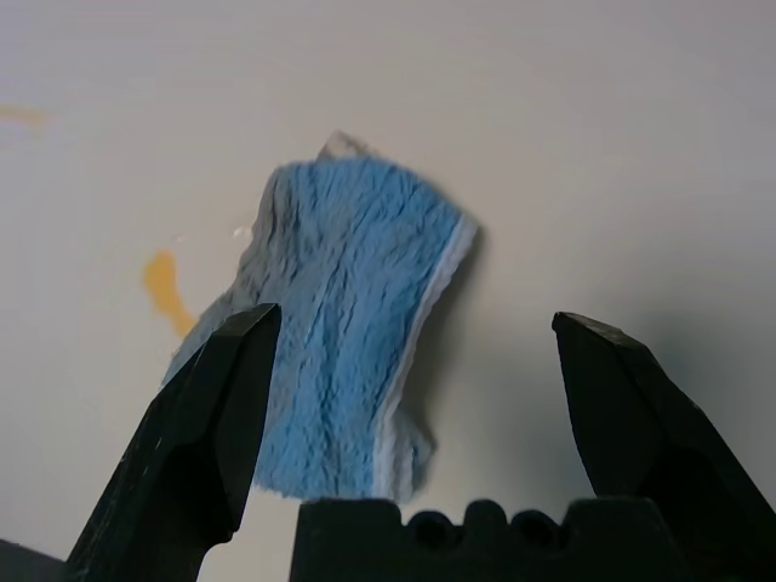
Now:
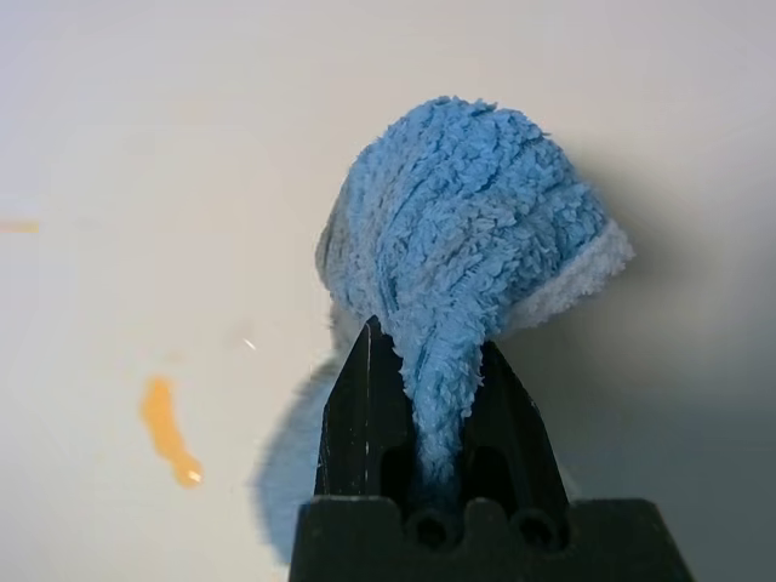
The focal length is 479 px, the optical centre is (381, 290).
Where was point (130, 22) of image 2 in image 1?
out of view
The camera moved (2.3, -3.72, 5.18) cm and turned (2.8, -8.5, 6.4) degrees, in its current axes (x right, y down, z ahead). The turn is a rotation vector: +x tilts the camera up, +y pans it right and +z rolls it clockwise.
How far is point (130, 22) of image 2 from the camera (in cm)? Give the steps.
Match in image 1: out of view, so can't triangulate
Estimated depth ≈ 31.0 cm
